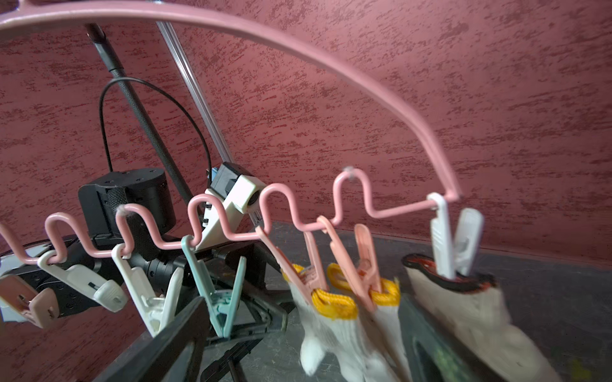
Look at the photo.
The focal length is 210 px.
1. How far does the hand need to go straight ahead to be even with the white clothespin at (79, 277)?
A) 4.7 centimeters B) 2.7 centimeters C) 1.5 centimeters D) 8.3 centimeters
D)
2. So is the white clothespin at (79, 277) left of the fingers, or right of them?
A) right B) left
B)
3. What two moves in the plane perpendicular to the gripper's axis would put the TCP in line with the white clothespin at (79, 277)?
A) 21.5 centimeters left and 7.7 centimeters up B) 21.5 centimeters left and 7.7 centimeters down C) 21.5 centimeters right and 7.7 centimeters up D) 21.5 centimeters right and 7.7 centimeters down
B)
